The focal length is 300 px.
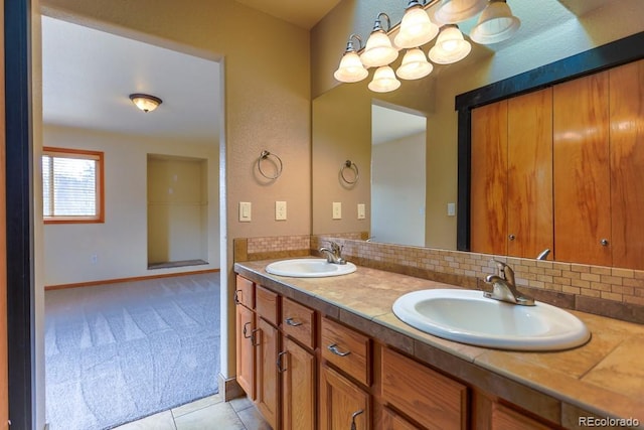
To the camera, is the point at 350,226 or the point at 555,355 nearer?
the point at 555,355

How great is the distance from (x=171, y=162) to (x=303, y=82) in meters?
4.33

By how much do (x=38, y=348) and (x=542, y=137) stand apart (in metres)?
2.14

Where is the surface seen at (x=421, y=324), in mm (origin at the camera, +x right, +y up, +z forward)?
(246, -272, 754)

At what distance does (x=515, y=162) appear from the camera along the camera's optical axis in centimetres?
112

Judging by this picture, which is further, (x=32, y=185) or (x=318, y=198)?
(x=318, y=198)

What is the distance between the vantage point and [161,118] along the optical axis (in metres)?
3.83

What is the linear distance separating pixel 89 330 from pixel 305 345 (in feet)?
9.03

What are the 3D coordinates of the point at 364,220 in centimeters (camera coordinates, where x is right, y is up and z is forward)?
(26, -3, 183)

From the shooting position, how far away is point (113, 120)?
12.7 ft

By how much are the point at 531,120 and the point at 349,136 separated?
1.06 meters

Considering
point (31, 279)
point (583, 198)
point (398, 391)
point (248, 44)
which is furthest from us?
point (248, 44)

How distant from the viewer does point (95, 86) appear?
2807mm

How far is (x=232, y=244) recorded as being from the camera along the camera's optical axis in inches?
69.6

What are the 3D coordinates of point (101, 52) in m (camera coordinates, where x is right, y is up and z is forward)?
(-1.63, 1.20, 2.25)

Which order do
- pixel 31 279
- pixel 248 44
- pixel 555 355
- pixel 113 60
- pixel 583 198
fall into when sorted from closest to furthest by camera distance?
pixel 555 355 → pixel 583 198 → pixel 31 279 → pixel 248 44 → pixel 113 60

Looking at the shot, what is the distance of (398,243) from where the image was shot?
59.6 inches

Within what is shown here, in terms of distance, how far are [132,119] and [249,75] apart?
2.86 metres

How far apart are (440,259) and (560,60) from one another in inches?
31.7

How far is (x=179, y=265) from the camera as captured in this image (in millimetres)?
5273

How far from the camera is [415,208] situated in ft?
4.93

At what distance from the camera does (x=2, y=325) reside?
2.57 feet
